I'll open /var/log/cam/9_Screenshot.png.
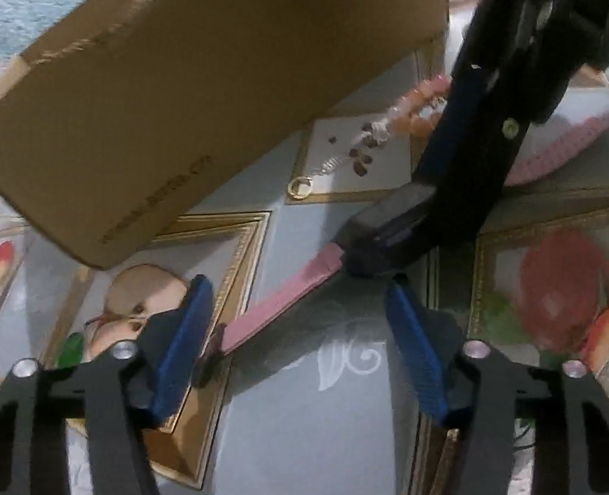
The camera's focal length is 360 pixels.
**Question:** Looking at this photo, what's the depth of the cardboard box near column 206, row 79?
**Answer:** 14.7 centimeters

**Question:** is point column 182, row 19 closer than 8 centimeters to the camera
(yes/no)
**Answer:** no

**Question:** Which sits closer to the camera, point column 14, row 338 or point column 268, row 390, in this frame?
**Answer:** point column 268, row 390

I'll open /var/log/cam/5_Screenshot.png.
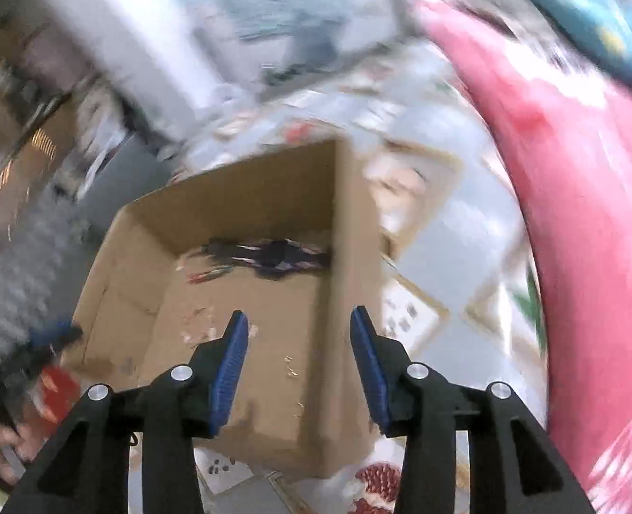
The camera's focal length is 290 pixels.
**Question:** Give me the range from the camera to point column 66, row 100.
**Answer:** 162.7 centimeters

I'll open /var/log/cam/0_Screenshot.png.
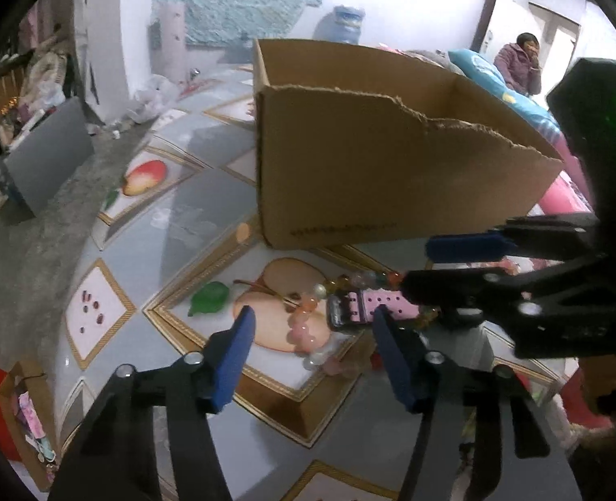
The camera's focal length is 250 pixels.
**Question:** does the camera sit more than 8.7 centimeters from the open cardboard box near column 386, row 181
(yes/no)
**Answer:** yes

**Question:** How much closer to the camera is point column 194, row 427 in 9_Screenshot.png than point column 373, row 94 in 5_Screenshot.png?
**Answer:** 27.9 centimeters

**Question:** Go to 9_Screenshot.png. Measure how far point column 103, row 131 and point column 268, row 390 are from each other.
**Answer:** 12.9 centimeters

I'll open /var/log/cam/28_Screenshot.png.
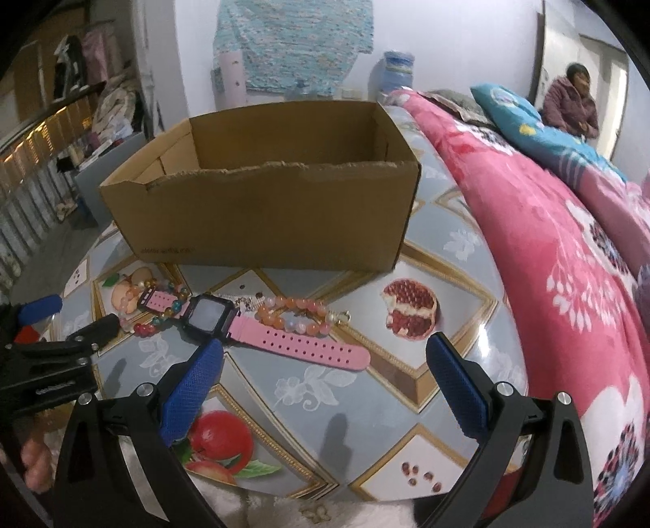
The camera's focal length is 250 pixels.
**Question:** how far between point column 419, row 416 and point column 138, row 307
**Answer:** 28.1 centimeters

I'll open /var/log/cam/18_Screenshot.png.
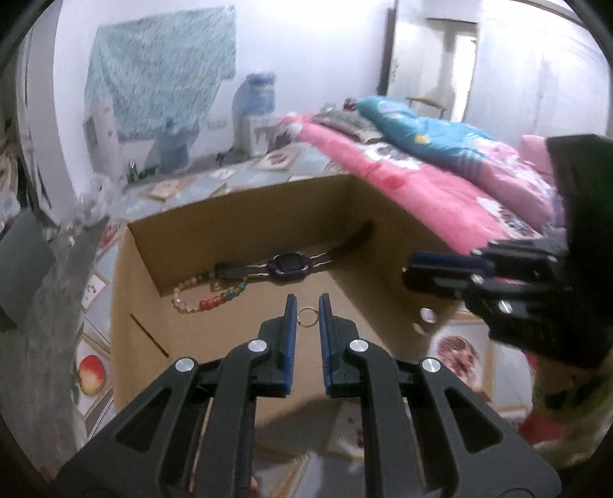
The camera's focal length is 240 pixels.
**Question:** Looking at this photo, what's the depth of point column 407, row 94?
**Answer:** 223.6 centimeters

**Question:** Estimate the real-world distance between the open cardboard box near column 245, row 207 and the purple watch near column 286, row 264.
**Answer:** 9.2 centimeters

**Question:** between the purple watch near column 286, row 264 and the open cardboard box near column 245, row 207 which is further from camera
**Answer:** the purple watch

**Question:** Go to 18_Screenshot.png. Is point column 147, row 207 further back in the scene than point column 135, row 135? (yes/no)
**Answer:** no

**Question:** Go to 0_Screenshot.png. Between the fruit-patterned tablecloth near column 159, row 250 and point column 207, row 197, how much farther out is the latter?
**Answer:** 3.6 centimeters

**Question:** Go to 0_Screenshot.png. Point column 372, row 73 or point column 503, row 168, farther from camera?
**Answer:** point column 372, row 73

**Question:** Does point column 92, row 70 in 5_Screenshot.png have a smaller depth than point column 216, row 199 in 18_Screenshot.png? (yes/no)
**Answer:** no

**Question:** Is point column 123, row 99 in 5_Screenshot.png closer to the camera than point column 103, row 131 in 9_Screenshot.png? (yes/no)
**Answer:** no

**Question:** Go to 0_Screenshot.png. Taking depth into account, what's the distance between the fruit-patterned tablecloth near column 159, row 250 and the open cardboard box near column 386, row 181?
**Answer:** 16.6 centimeters

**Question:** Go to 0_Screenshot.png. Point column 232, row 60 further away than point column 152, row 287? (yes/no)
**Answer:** yes

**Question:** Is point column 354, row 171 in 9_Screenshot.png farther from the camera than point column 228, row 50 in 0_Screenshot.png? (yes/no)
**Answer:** no

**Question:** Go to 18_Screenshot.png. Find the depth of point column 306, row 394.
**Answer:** 19.5 centimeters

